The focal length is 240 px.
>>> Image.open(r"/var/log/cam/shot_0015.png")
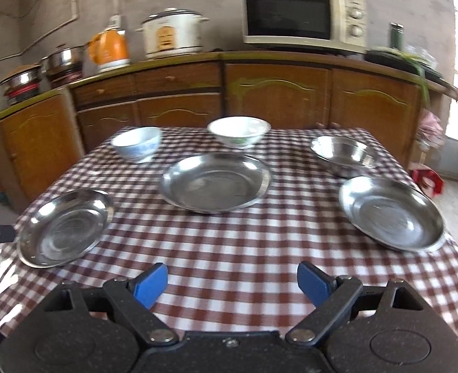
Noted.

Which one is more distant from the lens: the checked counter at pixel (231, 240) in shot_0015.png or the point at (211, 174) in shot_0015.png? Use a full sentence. As for the checked counter at pixel (231, 240) in shot_0015.png and the point at (211, 174) in shot_0015.png, the farther away is the point at (211, 174) in shot_0015.png.
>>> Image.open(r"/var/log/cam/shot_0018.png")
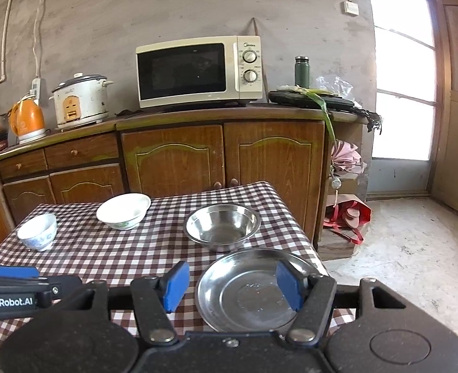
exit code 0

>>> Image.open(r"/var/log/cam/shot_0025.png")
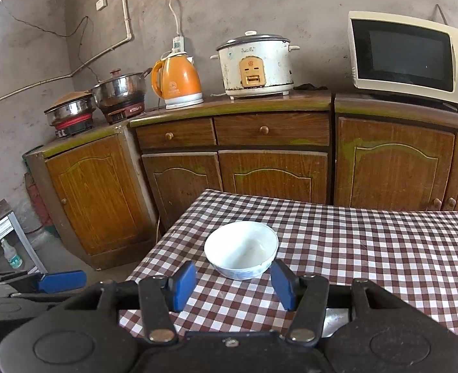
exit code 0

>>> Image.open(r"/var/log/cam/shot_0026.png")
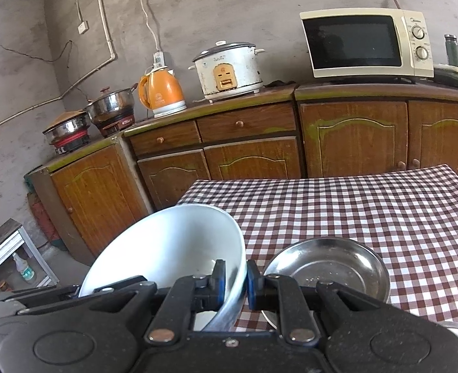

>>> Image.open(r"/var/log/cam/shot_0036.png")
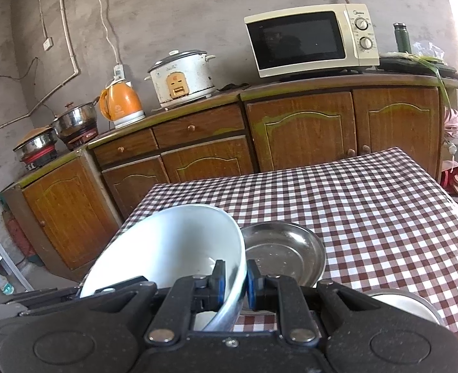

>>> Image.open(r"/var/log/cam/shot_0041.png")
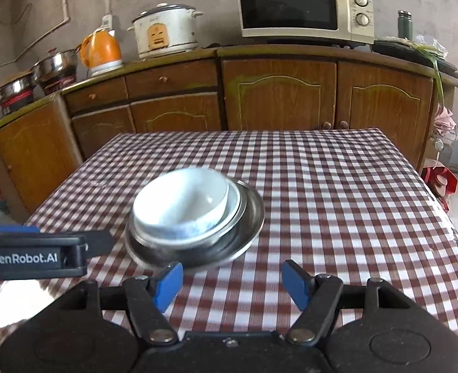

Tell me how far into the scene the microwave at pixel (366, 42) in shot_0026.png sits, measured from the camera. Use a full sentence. Along the camera's viewing axis, the microwave at pixel (366, 42) in shot_0026.png is 603 mm out.
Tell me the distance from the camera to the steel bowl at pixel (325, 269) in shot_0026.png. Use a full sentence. The estimated depth of the steel bowl at pixel (325, 269) in shot_0026.png from the camera is 382 mm.
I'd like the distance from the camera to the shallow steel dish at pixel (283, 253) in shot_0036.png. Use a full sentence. In camera coordinates, the shallow steel dish at pixel (283, 253) in shot_0036.png has a depth of 421 mm.
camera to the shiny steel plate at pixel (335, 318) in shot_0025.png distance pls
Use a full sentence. The range from the camera to the shiny steel plate at pixel (335, 318) in shot_0025.png is 253 mm.
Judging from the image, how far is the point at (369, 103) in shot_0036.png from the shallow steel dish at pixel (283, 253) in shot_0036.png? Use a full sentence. Measured in 3D, the distance from the point at (369, 103) in shot_0036.png to the shallow steel dish at pixel (283, 253) in shot_0036.png is 622 mm.
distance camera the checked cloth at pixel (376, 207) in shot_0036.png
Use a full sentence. In camera coordinates, the checked cloth at pixel (376, 207) in shot_0036.png has a depth of 463 mm.
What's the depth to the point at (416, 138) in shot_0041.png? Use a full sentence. The point at (416, 138) in shot_0041.png appears at a camera distance of 668 mm.
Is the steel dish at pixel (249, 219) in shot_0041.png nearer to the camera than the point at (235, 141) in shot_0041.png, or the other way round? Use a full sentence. For the point at (235, 141) in shot_0041.png versus the steel dish at pixel (249, 219) in shot_0041.png, closer to the camera is the steel dish at pixel (249, 219) in shot_0041.png.
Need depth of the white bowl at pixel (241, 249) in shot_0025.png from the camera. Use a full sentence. The depth of the white bowl at pixel (241, 249) in shot_0025.png is 457 mm.
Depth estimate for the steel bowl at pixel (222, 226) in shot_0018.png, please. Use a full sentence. Along the camera's viewing axis, the steel bowl at pixel (222, 226) in shot_0018.png is 563 mm out.
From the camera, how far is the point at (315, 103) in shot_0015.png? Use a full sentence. The distance from the camera to the point at (315, 103) in shot_0015.png is 789 mm.
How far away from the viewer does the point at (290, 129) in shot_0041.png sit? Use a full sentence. From where the picture was taken, the point at (290, 129) in shot_0041.png is about 793 mm away.
